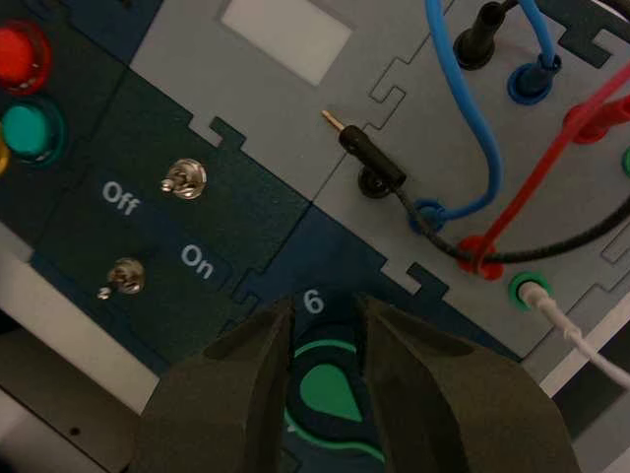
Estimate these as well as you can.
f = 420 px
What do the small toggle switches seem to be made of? They seem to be made of shiny metal.
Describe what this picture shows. A gripper is held over a grey and dark panel with toggle switches, coloured buttons, and several coloured cables, most of them plugged into sockets.
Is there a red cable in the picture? Yes, a red cable runs across the right side of the panel.
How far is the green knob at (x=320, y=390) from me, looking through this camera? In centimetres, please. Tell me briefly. It's roughly 15.7cm from the lens.
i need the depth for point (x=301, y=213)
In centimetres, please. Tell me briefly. About 17.3cm.
